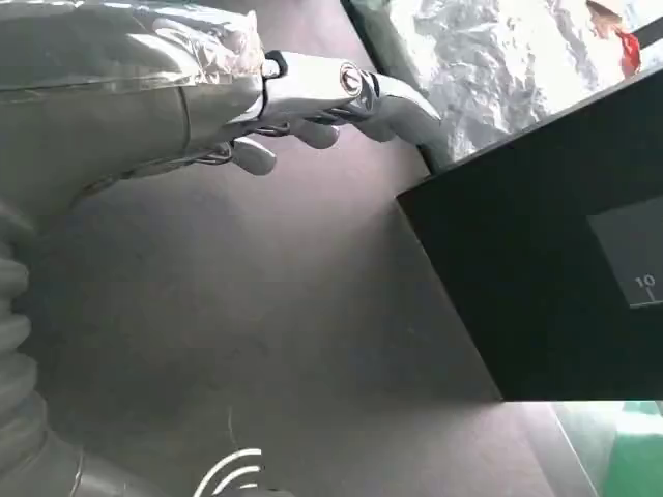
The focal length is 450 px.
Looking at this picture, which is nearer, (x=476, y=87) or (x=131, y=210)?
(x=131, y=210)

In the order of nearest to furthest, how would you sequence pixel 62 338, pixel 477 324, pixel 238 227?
pixel 62 338 → pixel 238 227 → pixel 477 324

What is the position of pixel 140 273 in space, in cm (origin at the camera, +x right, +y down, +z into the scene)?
(-7.2, 1.0, 16.7)

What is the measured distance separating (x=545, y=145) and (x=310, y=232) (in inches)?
4.74

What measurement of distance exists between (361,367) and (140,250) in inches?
4.68

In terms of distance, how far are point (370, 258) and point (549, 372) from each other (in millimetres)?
127

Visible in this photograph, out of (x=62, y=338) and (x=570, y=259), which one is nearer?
(x=62, y=338)

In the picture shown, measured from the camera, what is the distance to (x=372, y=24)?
320 millimetres

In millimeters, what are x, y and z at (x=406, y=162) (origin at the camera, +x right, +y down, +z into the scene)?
(49, -57, 297)

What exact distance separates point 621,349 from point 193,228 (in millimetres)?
220

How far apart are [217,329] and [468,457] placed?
0.566 ft

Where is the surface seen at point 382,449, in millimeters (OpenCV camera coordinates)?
(25, 99, 220)

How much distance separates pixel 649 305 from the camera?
0.21 m

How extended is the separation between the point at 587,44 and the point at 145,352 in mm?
437

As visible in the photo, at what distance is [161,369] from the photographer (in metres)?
0.16

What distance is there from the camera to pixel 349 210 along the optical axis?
0.817 ft

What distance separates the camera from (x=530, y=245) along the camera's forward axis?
0.24 metres

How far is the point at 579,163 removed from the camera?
0.21 meters

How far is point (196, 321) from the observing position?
17.6cm

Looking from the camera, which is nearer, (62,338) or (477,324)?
(62,338)

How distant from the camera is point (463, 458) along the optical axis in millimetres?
257

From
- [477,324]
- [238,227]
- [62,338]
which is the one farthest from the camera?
[477,324]

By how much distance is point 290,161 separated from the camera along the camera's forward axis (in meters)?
0.23
